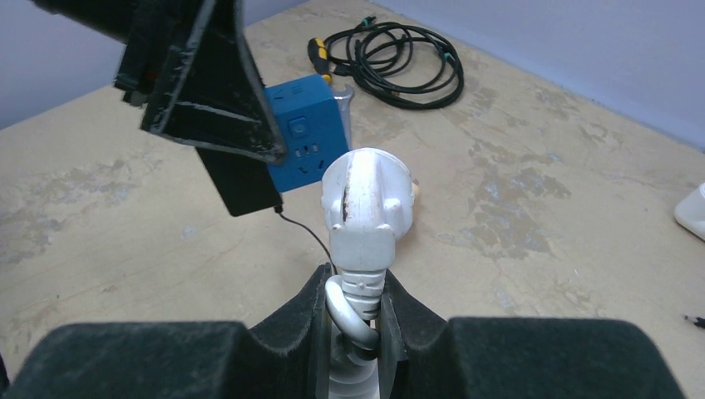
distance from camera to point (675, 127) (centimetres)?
48.2 centimetres.
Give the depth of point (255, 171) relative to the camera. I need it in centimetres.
26.5 centimetres.
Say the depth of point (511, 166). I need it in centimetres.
43.7 centimetres.
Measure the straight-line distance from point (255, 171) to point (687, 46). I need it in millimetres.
528 millimetres.
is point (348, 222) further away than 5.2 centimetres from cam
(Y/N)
Y.
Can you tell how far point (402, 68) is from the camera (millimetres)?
552 millimetres.
